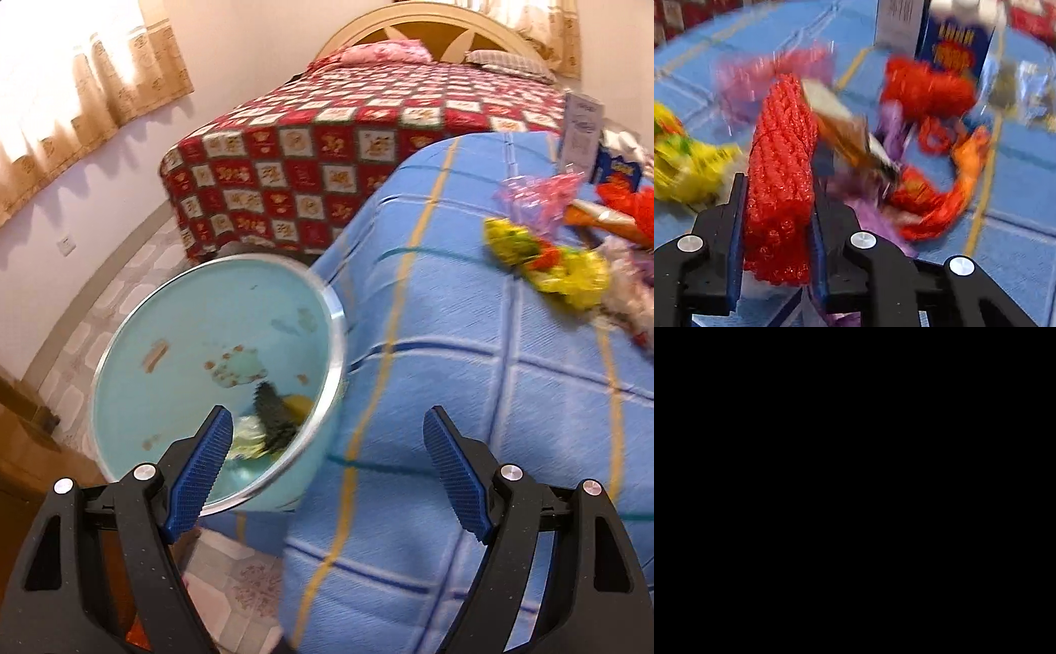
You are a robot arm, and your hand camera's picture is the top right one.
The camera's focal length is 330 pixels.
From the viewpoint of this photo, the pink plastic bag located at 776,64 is 25.8 centimeters away.
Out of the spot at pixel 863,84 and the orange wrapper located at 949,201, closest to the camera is the orange wrapper located at 949,201.
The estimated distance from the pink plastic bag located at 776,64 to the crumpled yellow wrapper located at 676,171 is 12.6 centimeters.
